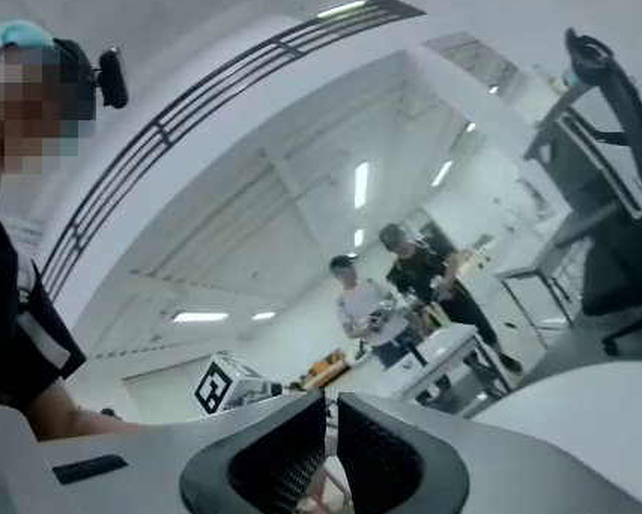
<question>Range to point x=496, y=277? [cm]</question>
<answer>roughly 147.9 centimeters</answer>
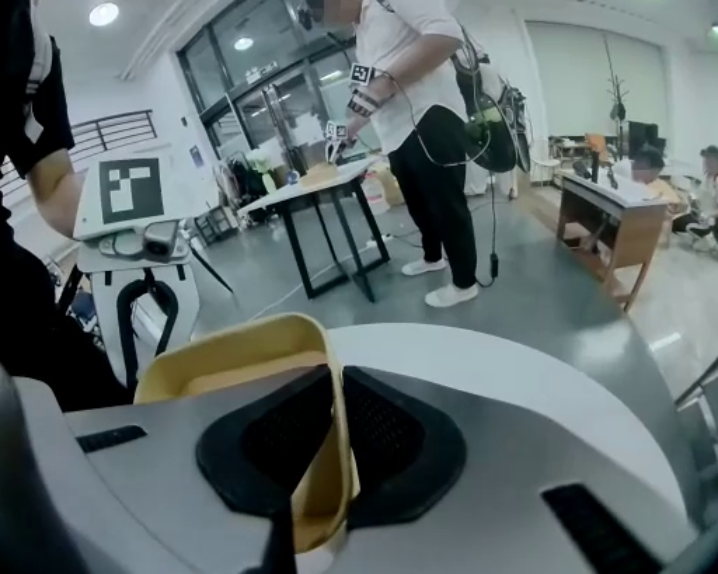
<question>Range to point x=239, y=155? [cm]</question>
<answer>roughly 321.4 centimeters</answer>
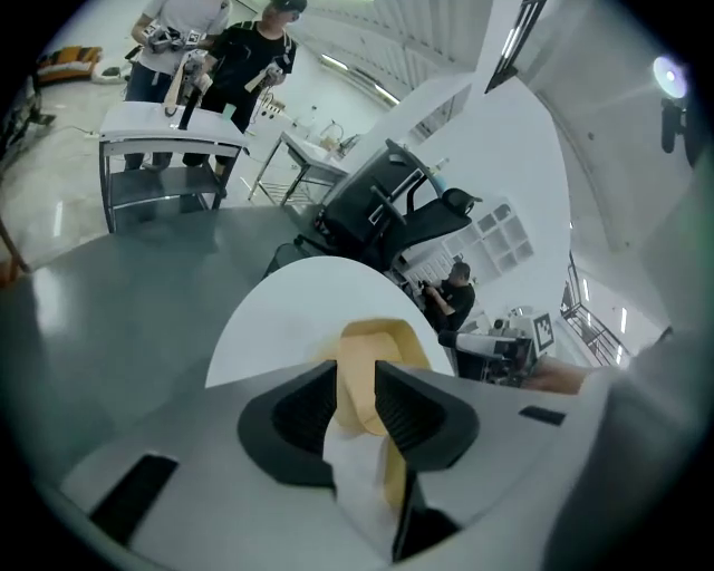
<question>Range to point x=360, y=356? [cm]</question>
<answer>roughly 22.0 centimeters</answer>
